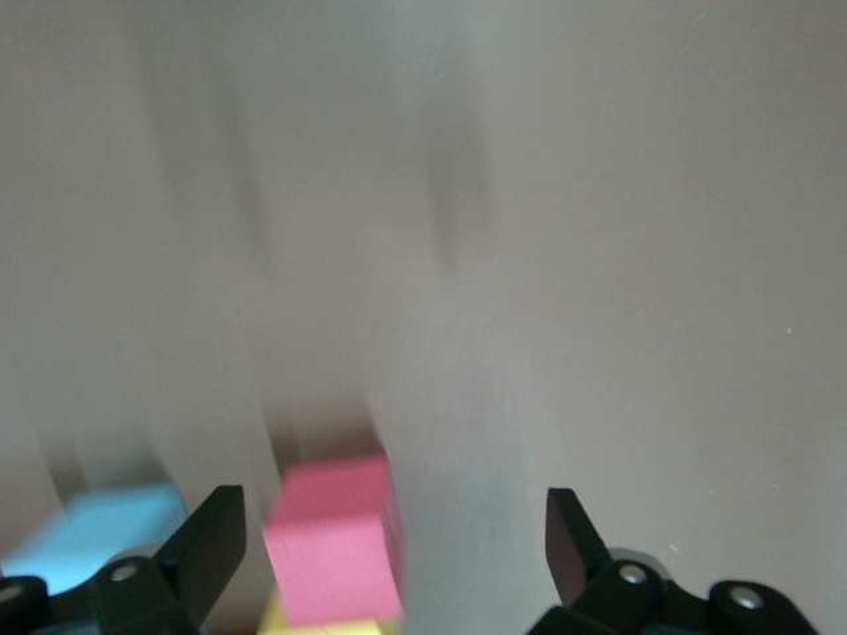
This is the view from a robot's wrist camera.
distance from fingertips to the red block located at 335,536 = 8.9 centimetres.
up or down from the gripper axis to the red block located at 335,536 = Down.
